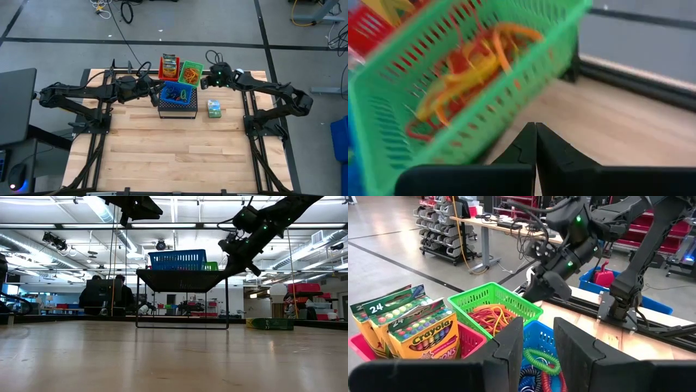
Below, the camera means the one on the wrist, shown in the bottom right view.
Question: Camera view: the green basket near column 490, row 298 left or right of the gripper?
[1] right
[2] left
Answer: 2

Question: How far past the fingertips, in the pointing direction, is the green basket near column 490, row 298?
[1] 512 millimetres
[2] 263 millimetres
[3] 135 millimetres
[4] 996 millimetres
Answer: 2

